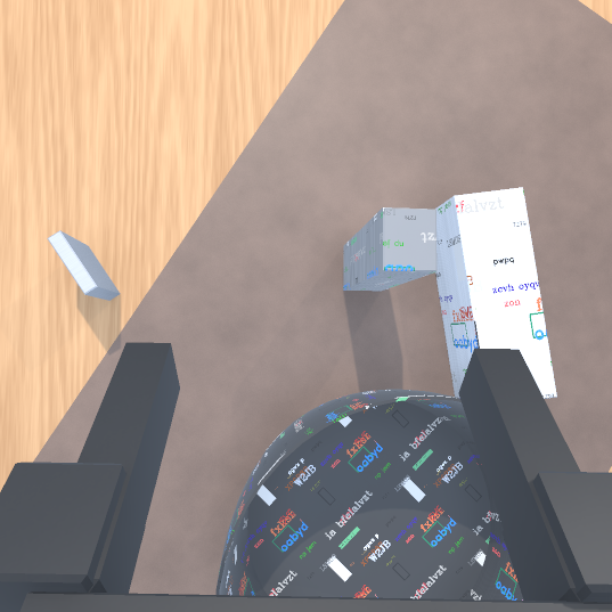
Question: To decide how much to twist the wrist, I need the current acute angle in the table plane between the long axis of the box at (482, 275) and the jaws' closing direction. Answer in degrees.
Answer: 81

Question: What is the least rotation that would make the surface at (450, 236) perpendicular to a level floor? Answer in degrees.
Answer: 0

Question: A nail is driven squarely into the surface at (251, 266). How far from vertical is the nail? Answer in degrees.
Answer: 0

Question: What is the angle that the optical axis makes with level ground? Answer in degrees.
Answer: 83

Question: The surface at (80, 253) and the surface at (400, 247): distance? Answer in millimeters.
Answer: 218

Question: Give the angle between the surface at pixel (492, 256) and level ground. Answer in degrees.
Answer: 0

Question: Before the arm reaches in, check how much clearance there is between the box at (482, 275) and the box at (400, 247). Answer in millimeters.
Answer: 42

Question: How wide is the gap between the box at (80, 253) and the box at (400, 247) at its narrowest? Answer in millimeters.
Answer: 177

